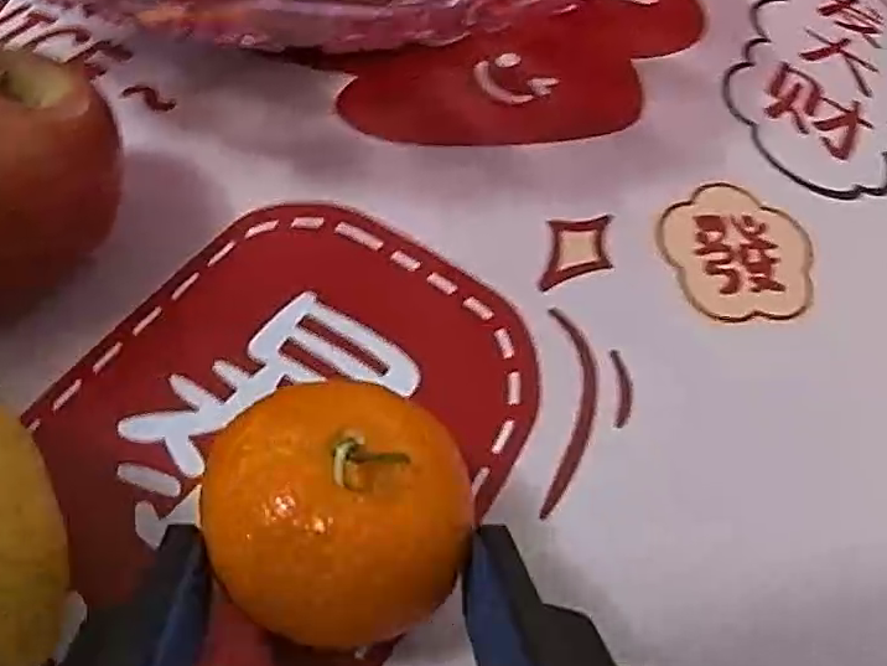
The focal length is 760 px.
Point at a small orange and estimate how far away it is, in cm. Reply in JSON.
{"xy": [336, 491], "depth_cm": 10.4}
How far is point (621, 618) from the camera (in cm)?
14.0
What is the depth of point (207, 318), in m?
0.181
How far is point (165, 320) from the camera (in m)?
0.180
